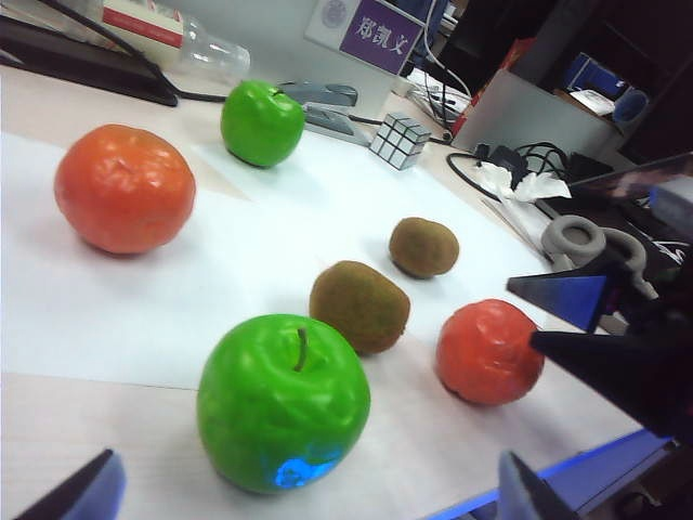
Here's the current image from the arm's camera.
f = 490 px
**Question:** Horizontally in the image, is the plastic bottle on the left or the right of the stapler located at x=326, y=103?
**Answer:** left

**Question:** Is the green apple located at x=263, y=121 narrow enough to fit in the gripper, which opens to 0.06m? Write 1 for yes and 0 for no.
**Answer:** 0

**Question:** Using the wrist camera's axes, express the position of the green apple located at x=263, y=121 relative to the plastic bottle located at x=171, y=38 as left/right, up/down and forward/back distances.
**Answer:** 0.119m to the right; 0.117m down; 0.089m back

